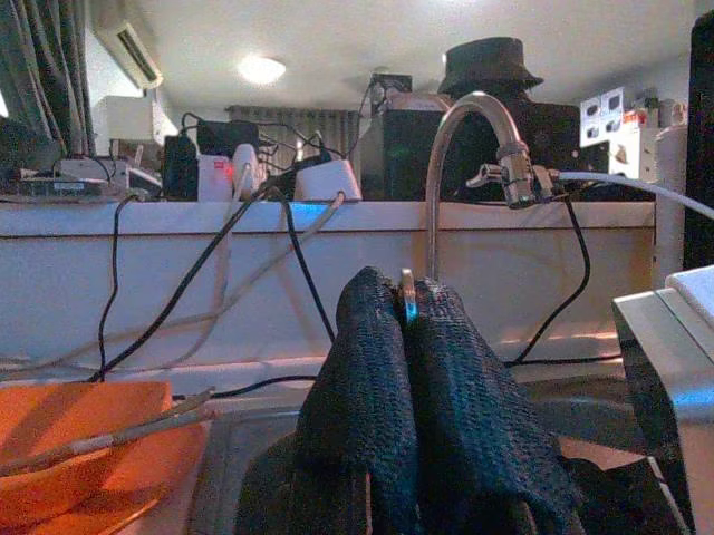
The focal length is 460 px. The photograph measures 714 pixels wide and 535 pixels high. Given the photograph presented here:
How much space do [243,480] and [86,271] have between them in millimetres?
295

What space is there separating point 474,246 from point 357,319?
0.548m

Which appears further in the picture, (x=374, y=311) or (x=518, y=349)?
(x=518, y=349)

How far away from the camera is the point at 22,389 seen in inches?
15.73

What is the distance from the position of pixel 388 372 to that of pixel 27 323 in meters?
0.557

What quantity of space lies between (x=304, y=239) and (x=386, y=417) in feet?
1.581

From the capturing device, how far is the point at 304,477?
0.058m

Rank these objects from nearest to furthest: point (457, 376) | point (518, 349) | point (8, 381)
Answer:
1. point (457, 376)
2. point (8, 381)
3. point (518, 349)

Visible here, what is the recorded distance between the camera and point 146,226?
0.492 metres

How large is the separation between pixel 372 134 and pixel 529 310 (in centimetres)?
37.4

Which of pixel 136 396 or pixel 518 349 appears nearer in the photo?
pixel 136 396

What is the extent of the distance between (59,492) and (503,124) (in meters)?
0.436

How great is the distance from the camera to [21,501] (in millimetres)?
278

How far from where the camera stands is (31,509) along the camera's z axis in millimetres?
288

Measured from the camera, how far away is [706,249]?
520mm

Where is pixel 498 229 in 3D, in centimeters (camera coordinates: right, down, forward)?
(18.7, -5.0, 59.8)

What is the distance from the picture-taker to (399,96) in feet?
2.222

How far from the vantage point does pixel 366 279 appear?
0.089 meters

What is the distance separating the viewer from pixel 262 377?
1.784 feet

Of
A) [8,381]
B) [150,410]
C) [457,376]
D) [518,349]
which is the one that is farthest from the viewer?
[518,349]

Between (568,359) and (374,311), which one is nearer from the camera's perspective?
(374,311)

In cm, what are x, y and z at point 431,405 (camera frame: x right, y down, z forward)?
(1.0, 2.0, 6.3)

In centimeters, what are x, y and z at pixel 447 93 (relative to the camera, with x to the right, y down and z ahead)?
(15.1, -29.1, 74.9)
